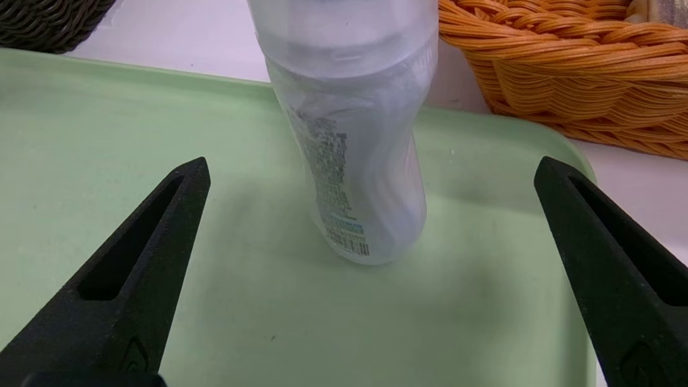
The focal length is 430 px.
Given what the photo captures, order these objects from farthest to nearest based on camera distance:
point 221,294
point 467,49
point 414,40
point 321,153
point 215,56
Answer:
point 215,56
point 221,294
point 467,49
point 321,153
point 414,40

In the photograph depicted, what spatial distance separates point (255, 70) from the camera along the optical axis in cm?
25.5

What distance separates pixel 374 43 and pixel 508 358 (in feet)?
0.439

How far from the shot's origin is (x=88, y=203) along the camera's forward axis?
0.216m

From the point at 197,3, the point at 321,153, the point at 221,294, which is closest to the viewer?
the point at 321,153

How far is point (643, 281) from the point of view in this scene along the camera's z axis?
0.077 meters

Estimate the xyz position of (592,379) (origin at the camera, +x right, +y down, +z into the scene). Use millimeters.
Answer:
(90, 67, 155)

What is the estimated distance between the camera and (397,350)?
0.546ft

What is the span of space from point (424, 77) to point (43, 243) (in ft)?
0.684

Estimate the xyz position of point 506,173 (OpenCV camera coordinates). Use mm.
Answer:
(76, -9, 200)

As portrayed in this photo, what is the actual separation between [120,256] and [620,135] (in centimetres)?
20.6

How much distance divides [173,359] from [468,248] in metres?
0.132

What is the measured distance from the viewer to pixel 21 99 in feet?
0.852

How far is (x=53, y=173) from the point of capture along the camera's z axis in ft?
0.749

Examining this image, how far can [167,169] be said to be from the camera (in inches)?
8.74

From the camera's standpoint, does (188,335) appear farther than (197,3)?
No

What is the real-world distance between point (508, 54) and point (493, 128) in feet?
0.272

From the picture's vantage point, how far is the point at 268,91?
237mm

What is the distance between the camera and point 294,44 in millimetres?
81

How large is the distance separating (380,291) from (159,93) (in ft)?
0.576

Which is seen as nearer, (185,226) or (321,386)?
(185,226)

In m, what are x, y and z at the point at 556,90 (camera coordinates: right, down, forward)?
(0.082, -0.040, 0.165)

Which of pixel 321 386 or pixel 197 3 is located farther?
pixel 197 3
